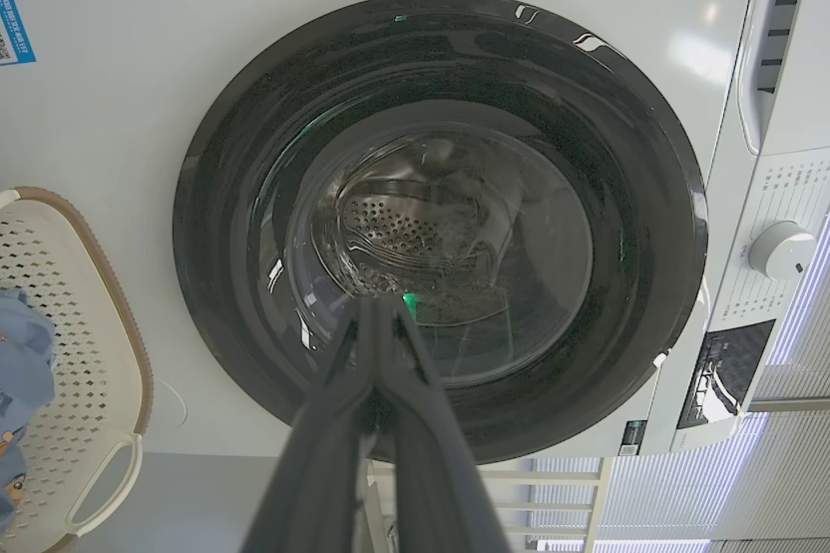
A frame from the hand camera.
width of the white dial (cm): 5.1
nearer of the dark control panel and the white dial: white dial
